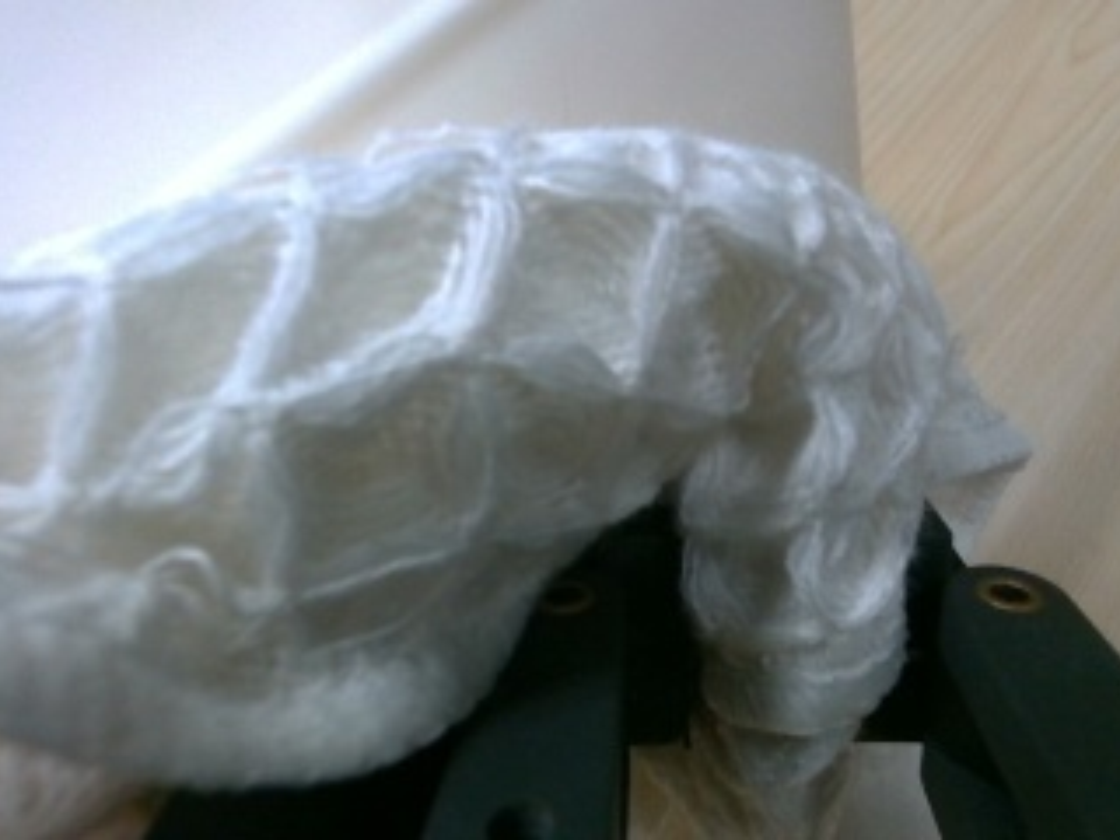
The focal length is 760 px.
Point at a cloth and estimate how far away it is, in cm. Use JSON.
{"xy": [320, 393], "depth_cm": 5.0}
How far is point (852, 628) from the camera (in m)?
0.07
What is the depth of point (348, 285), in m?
0.05
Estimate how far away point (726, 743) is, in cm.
7.7
